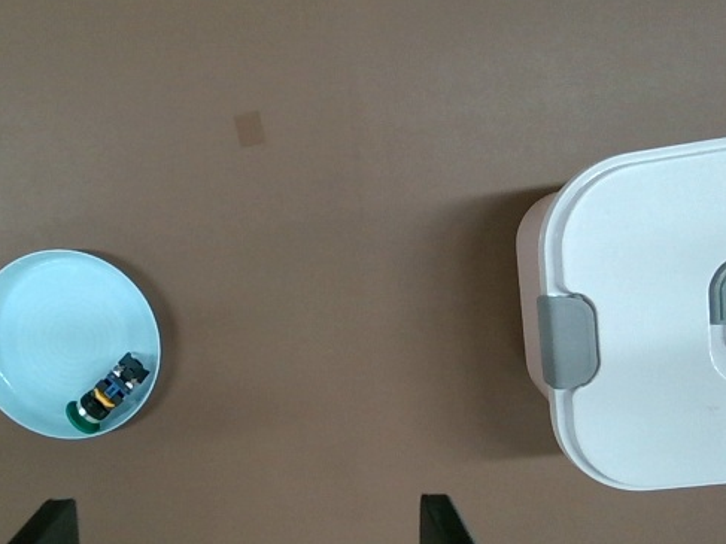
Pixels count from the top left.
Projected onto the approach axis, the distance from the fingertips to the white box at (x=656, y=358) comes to 22.2 cm.
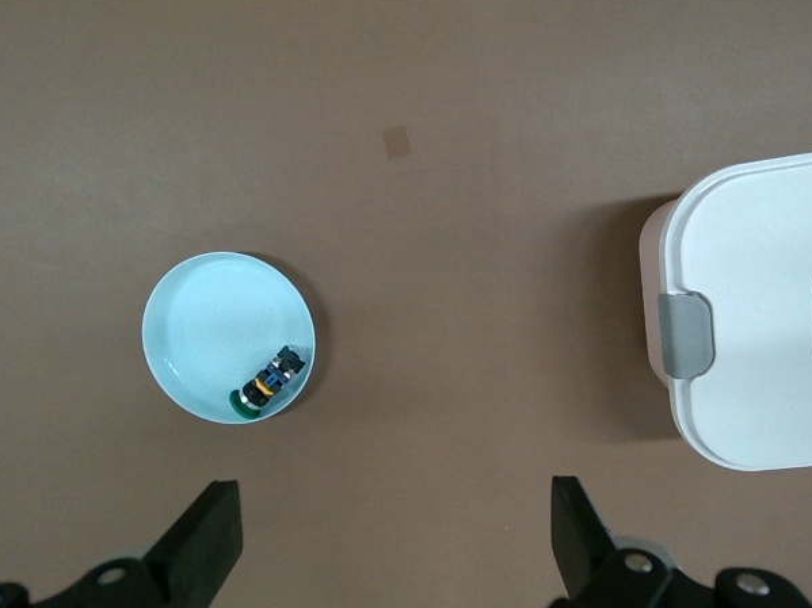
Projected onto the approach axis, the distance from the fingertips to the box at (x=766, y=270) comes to 21.9 cm.
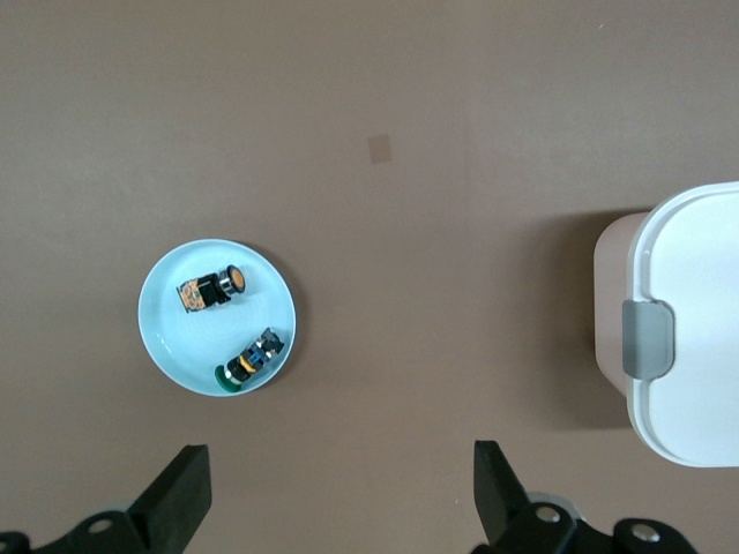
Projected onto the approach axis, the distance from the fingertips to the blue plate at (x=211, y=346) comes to 36.9 cm.
